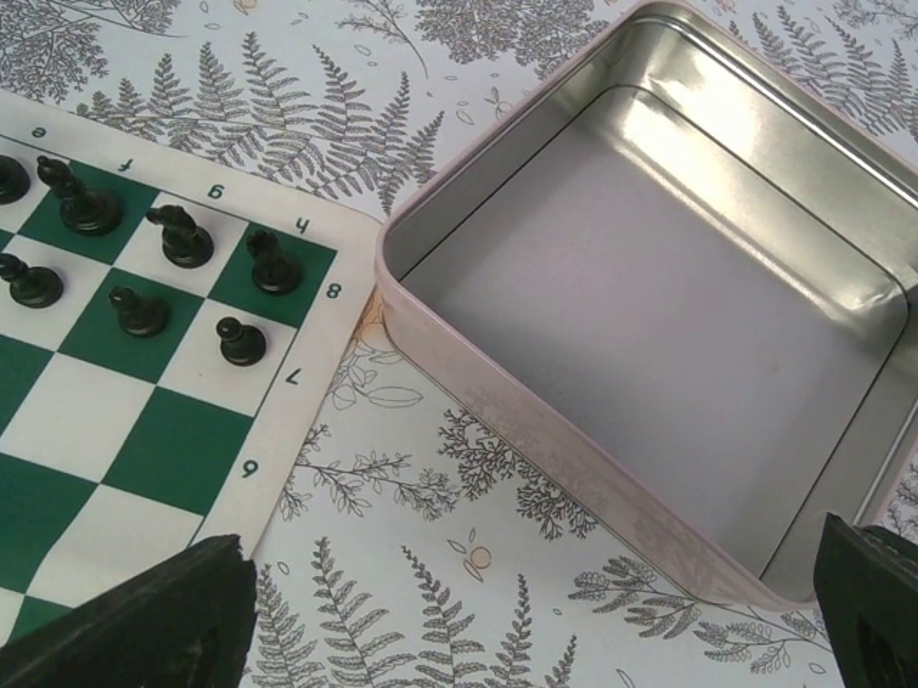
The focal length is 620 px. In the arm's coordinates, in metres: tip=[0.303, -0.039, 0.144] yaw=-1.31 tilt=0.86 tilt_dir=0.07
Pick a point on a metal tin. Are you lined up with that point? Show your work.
Metal tin: pixel (683, 280)
Going straight down, the gripper lands at: (471, 589)
Offset right in the picture: about 0.089 m
Offset up in the picture: about 0.131 m
Picture right, in the arm's axes = (cos(yaw), sin(yaw)) = (cos(-1.31), sin(-1.31)) = (0.258, -0.966)
Picture up, in the arm's axes = (-sin(yaw), cos(yaw)) = (0.966, 0.258)
Move = offset right * picture right + offset up * picture up = 0.089 * (0.258, -0.966) + 0.131 * (0.966, 0.258) = (0.150, -0.052) m
Goal = tip + move = (0.303, -0.039) + (0.150, -0.052) = (0.453, -0.091) m
Distance to move = sqrt(0.150^2 + (-0.052)^2) = 0.159 m
Lined up (within 0.02 m)? 0.159 >= 0.02, so no
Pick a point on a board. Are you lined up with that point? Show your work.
Board: pixel (114, 443)
Going straight down, the gripper lands at: (471, 589)
Offset right in the picture: about -0.127 m
Offset up in the picture: about 0.045 m
Picture right, in the arm's axes = (cos(yaw), sin(yaw)) = (cos(-1.31), sin(-1.31)) = (0.258, -0.966)
Picture up, in the arm's axes = (-sin(yaw), cos(yaw)) = (0.966, 0.258)
Move = offset right * picture right + offset up * picture up = -0.127 * (0.258, -0.966) + 0.045 * (0.966, 0.258) = (0.011, 0.134) m
Goal = tip + move = (0.303, -0.039) + (0.011, 0.134) = (0.314, 0.095) m
Distance to move = sqrt(0.011^2 + 0.134^2) = 0.134 m
Lined up (within 0.02 m)? 0.134 >= 0.02, so no
